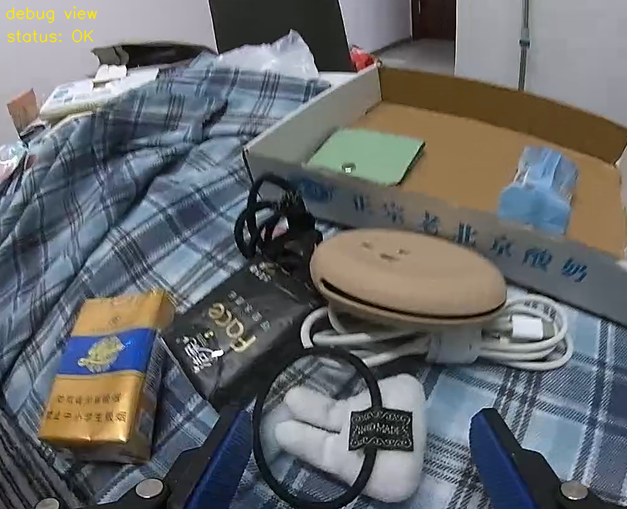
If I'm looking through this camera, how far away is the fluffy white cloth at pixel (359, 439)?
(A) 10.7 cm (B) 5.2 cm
(A) 10.7 cm

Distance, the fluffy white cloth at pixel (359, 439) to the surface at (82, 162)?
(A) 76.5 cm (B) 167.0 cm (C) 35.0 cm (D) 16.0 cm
(C) 35.0 cm

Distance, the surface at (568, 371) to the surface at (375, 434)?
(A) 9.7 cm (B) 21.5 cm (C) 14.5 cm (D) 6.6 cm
(A) 9.7 cm

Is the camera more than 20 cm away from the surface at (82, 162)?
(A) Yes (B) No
(A) Yes

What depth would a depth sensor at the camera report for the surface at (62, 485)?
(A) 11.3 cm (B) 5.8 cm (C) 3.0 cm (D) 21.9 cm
(A) 11.3 cm

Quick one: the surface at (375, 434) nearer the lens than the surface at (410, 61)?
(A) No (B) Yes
(B) Yes

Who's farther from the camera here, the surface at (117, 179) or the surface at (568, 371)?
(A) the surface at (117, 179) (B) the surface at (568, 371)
(A) the surface at (117, 179)

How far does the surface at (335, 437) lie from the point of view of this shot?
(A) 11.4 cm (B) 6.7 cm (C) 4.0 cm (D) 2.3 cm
(A) 11.4 cm

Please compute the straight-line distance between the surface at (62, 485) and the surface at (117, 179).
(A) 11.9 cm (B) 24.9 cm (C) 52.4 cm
(B) 24.9 cm

